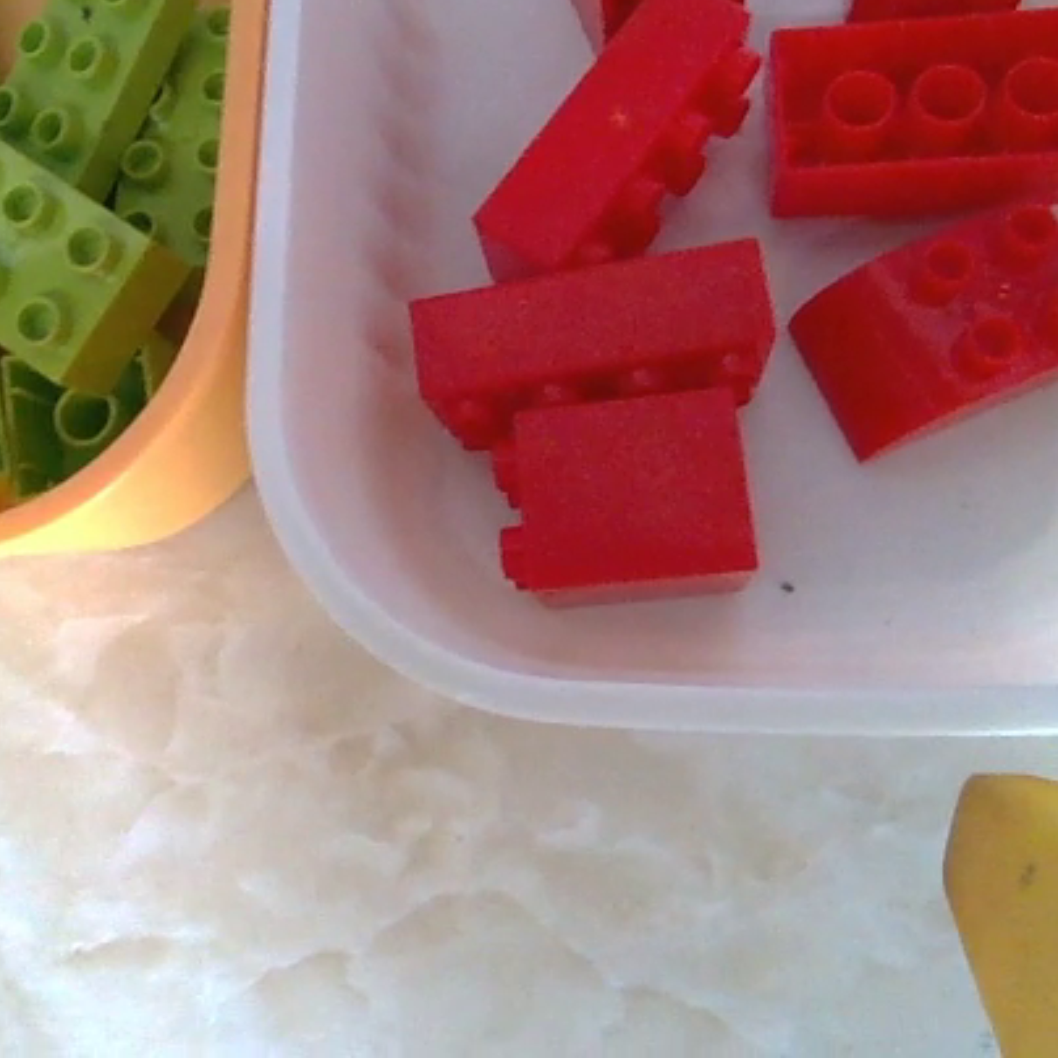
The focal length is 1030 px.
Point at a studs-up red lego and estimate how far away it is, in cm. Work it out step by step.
Pixel: (975, 312)
Edge pixels: (920, 242), (991, 405)
Size in pixels = sqrt((991 - 920)**2 + (405 - 242)**2) = 178 px
Physical size ~ 3.2 cm
Depth = focal length * physical size / size in pixels = 1030 * 3.2 / 178 = 18.5 cm
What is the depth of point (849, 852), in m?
0.185
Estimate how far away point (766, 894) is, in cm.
18.6
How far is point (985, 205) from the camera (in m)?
0.200
